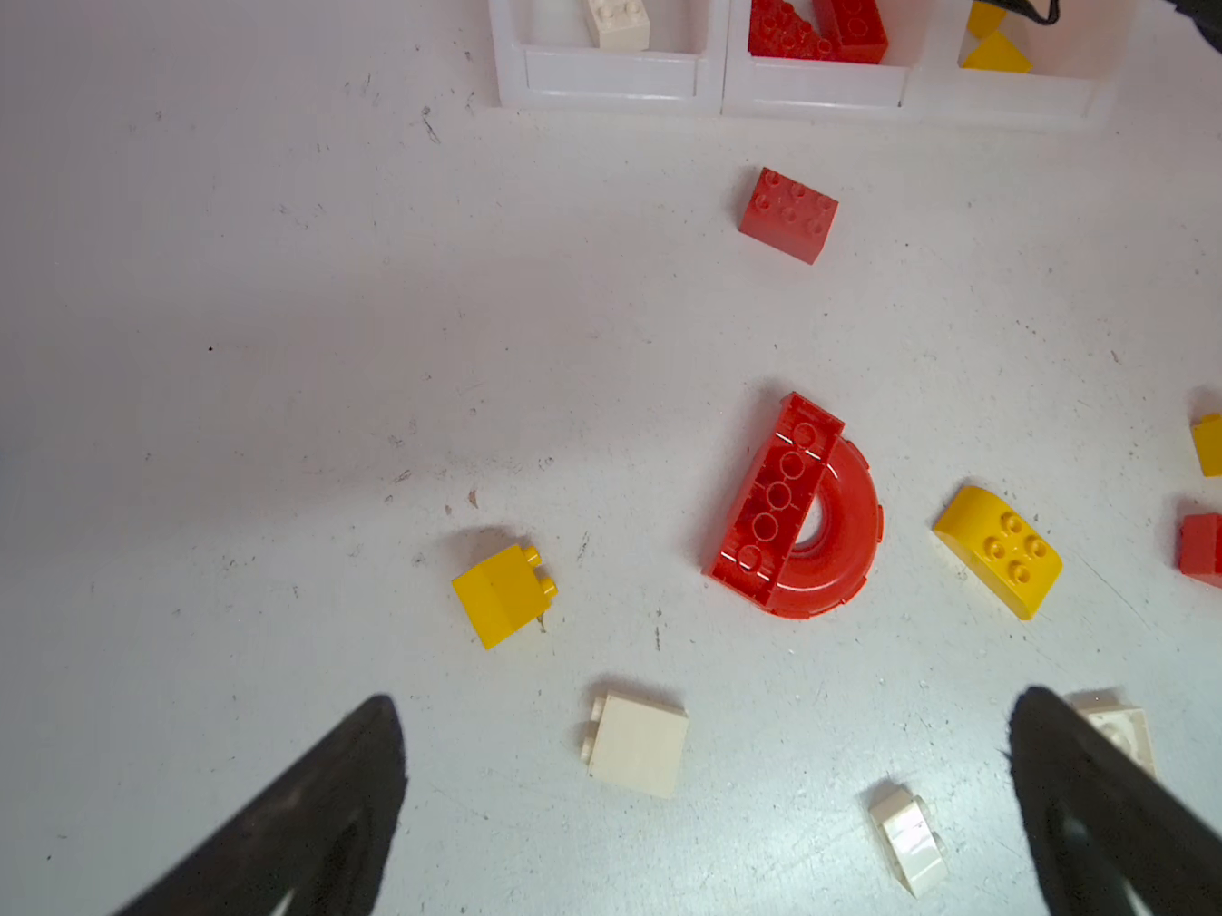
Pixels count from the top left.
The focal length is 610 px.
The white lego — depth? (in centimeters) Roughly is fine. -> 27 cm
What's the grasp width for the white lego? (in centimeters) Roughly is fine. -> 4 cm
